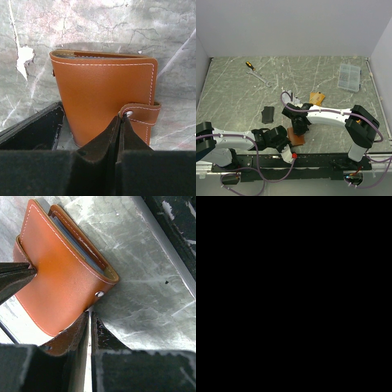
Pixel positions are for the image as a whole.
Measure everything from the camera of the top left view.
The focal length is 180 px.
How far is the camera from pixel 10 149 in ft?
0.454

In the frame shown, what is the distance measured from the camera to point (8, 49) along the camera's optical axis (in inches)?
5.95

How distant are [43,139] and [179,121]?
0.124 metres

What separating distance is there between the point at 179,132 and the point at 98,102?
0.092 meters

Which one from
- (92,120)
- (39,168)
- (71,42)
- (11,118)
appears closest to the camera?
(39,168)

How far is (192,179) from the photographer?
0.090 feet

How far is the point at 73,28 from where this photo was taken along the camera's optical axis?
0.128m

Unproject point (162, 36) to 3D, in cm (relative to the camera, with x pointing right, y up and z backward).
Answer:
(4.5, 4.3, -11.7)

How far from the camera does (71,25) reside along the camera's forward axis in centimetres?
12.7

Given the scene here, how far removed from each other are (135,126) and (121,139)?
0.216 ft

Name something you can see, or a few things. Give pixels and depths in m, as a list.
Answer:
- card holder [104,90]: 0.137 m
- snap strap [143,112]: 0.144 m

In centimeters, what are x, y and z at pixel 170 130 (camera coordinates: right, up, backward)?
(7.4, -3.4, -17.3)

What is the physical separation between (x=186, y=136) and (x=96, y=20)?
14.1cm

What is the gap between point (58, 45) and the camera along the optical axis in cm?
13.9

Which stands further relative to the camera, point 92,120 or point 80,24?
point 92,120

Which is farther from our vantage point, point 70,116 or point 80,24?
point 70,116

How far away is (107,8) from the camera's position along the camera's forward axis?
115mm

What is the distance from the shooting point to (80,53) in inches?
5.34
